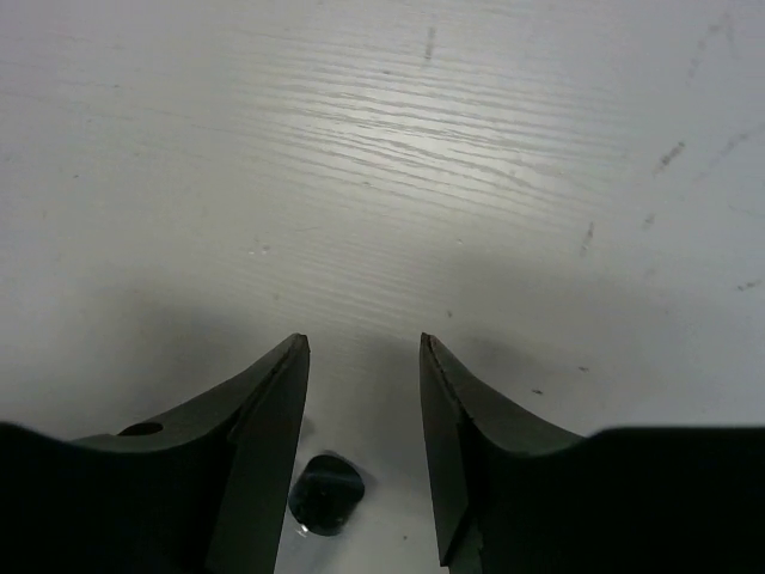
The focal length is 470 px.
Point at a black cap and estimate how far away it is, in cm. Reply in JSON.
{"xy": [328, 490], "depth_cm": 20.4}
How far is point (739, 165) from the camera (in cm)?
18.0
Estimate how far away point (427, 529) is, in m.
0.228
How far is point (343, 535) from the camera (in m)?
0.237
